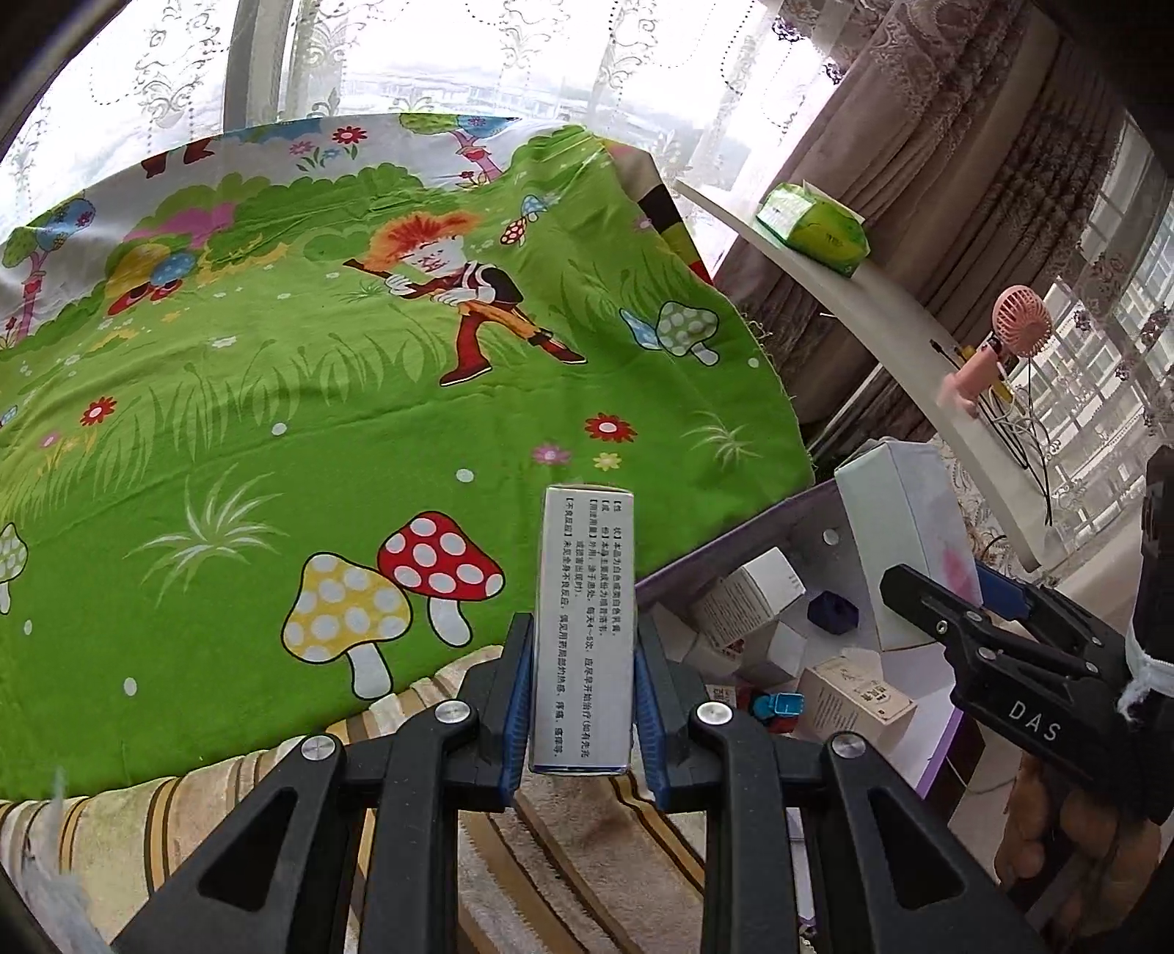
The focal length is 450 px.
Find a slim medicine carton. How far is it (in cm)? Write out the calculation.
Location: (584, 632)
Edge pixels: (534, 629), (634, 632)
Apparent size = sqrt((634 - 534)^2 + (632 - 629)^2) = 100 px
Actual size: about 2.4 cm
Distance from the camera = focal length * actual size / apparent size = 450 * 2.4 / 100 = 10.8 cm
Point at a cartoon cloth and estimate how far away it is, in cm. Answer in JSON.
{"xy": [293, 412], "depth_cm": 24.1}
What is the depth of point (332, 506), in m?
0.22
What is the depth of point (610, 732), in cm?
9.7
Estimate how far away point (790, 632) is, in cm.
32.9
